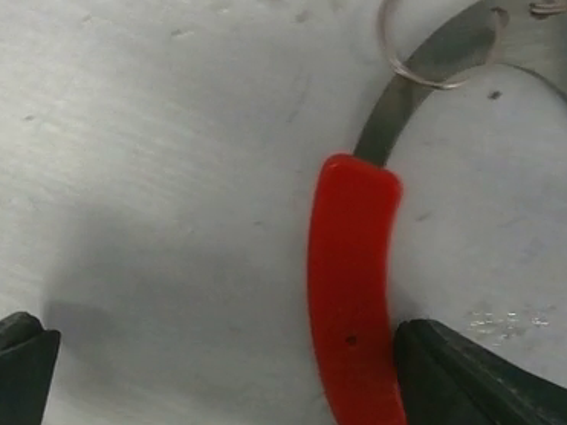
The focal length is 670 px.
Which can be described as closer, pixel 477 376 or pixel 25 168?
pixel 477 376

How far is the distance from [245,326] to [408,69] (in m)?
0.066

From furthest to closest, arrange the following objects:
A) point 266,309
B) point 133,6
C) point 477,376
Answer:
point 266,309 > point 133,6 > point 477,376

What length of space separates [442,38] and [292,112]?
3.2 centimetres

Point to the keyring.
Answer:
(524,31)

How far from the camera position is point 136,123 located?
13.7 cm

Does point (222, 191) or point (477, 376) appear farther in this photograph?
point (222, 191)

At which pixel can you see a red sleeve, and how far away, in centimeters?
[356, 314], 14.8 centimeters

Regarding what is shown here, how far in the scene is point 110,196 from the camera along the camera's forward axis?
142 millimetres

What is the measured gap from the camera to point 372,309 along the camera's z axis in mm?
148

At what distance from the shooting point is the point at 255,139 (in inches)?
5.44

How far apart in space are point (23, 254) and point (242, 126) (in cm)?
5.8

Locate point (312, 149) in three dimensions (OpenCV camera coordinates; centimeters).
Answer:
(0.6, -1.3, 13.9)

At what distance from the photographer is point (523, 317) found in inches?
5.92

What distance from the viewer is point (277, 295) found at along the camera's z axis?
0.490 ft

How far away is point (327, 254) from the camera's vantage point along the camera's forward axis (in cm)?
14.4

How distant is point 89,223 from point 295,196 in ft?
0.150

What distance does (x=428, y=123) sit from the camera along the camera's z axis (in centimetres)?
13.7

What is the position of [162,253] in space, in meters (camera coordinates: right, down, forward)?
(-0.027, 0.009, 0.146)
